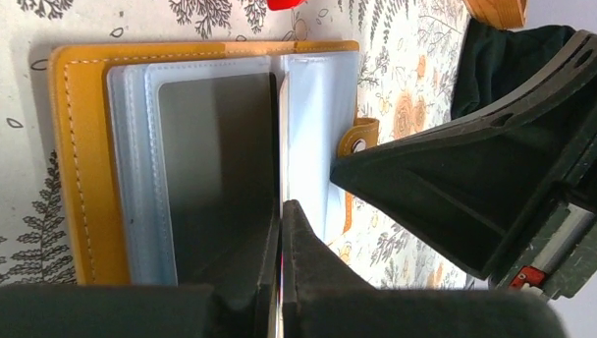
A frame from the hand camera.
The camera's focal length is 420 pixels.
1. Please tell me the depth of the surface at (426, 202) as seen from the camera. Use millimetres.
Maybe 189 mm.
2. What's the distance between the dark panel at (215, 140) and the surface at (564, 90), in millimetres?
About 120 mm apart.
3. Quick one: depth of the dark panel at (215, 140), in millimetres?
Looks like 127 mm.
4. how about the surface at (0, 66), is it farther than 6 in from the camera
No.
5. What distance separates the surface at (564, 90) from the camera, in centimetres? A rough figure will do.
The camera is 15 cm from the surface at (564, 90).
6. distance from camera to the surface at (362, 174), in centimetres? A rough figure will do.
Depth: 20 cm.
